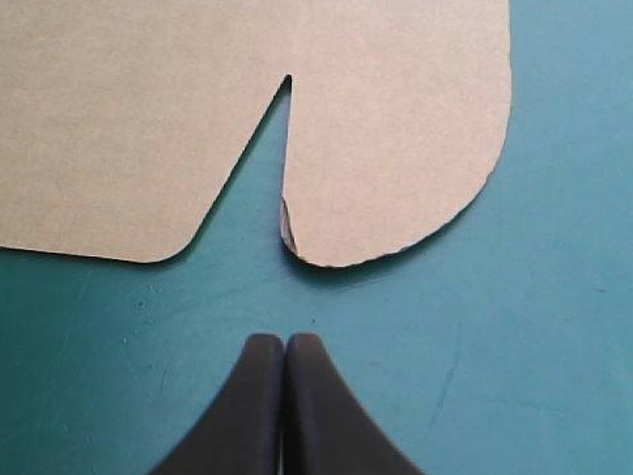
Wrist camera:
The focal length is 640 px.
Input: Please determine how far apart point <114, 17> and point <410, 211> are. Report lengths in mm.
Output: 164
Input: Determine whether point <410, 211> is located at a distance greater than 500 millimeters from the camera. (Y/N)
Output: N
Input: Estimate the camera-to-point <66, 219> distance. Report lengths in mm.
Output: 254
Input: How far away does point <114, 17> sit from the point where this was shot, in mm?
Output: 295
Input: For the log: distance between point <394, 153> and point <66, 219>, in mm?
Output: 138
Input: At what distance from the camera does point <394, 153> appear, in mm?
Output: 275
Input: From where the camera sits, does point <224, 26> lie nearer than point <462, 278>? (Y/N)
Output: N
